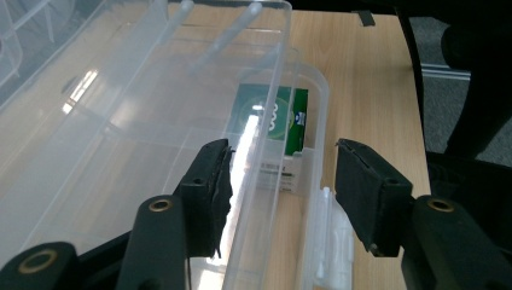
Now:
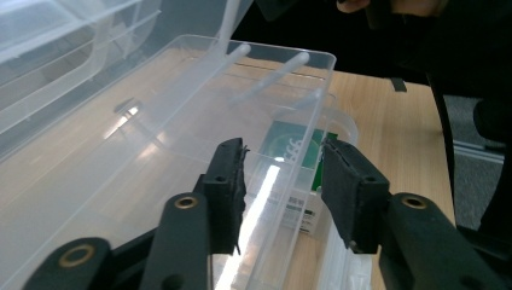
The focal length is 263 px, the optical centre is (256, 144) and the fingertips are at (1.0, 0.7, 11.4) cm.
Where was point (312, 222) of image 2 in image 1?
[293, 183]
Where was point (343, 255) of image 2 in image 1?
[325, 209]
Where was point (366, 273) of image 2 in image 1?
[348, 224]
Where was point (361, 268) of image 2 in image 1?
[343, 221]
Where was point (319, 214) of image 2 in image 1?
[299, 175]
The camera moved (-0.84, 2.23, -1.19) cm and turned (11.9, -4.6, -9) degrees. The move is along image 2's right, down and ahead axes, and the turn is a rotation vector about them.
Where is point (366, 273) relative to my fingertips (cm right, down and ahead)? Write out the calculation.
Match in image 1: (348, 224)
Lens distortion: small
With the camera's turn undone = (348, 224) rotated by (-11.9, 4.6, 9) degrees = (363, 310)
Shift in y = 310 − 273 = 37 px
Pixels from centre = 310 − 144 = 166 px
Depth = (focal length × move down − pixels from centre × move ahead) ÷ shift = (263 × 2.23 − 166 × (-1.19)) ÷ 37 = (586.49 − (-197.54)) ÷ 37 = 784.03 ÷ 37 = 21.2 cm
Right of the camera ≈ 9.0 cm
Down from the camera ≈ 10.5 cm
From the fingertips = (right, down, depth) − fingertips = (9.0, 10.5, 21.2) − (1.0, 0.7, 11.4) = (8.0, 9.8, 9.8) cm
Between the fingers? no
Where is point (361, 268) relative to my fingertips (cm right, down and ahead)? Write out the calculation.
Match in image 1: (343, 221)
Lens distortion: small
With the camera's turn undone = (343, 221) rotated by (-11.9, 4.6, 9) degrees = (357, 305)
Shift in y = 305 − 268 = 37 px
Pixels from centre = 305 − 144 = 161 px
Depth = (focal length × move down − pixels from centre × move ahead) ÷ shift = (263 × 2.23 − 161 × (-1.19)) ÷ 37 = (586.49 − (-191.59)) ÷ 37 = 778.08 ÷ 37 = 21.0 cm
Right of the camera ≈ 8.5 cm
Down from the camera ≈ 10.0 cm
From the fingertips = (right, down, depth) − fingertips = (8.5, 10.0, 21.0) − (1.0, 0.7, 11.4) = (7.5, 9.3, 9.6) cm
Between the fingers? no
